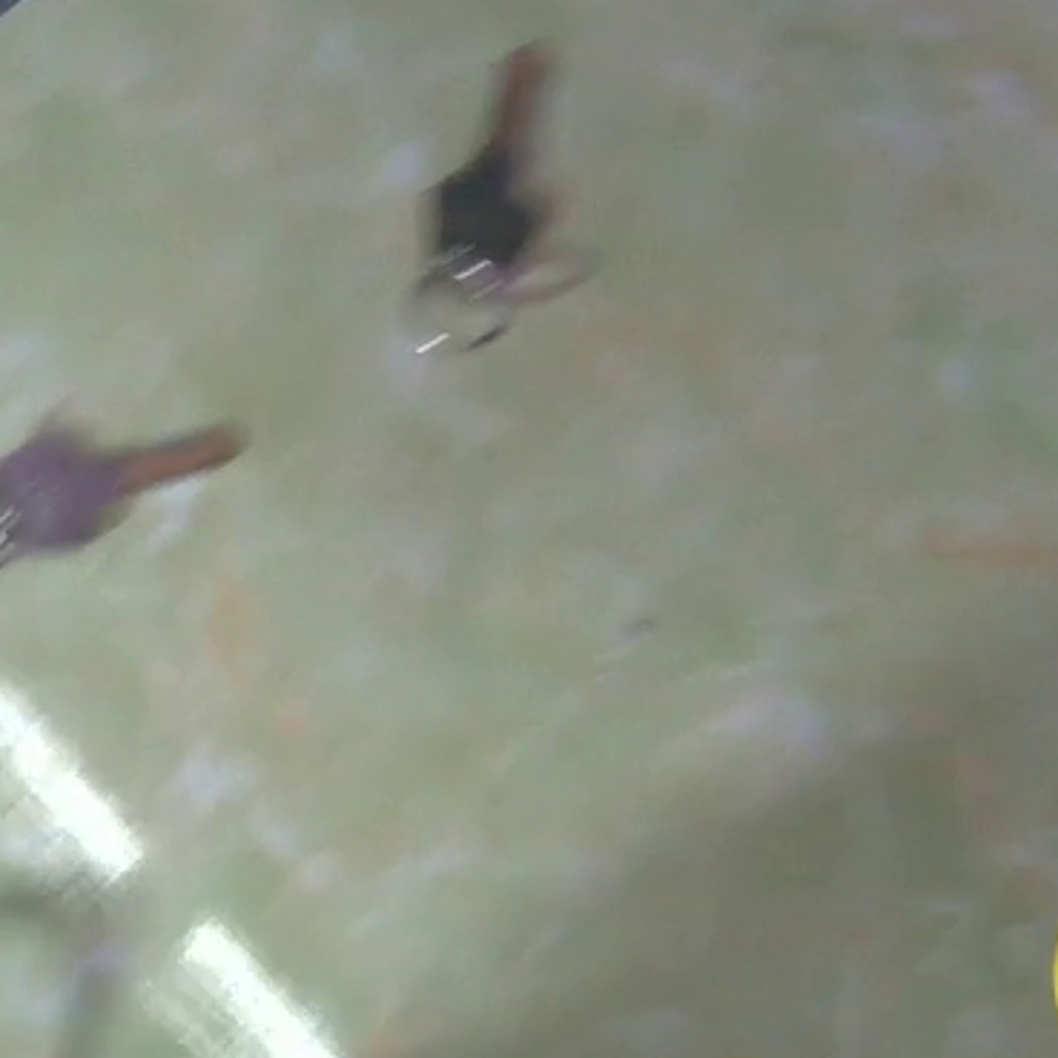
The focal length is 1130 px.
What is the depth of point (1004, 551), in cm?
26.0
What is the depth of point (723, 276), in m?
0.251
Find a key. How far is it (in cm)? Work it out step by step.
Location: (58, 491)
Edge pixels: (21, 441), (81, 546)
Span in pixels = √((81 - 21)² + (546 - 441)²) = 121 px
Actual span ≈ 2.5 cm
Distance from the camera = focal length · actual span / span in pixels = 1130 · 2.5 / 121 = 23.3 cm
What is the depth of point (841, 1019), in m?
0.258
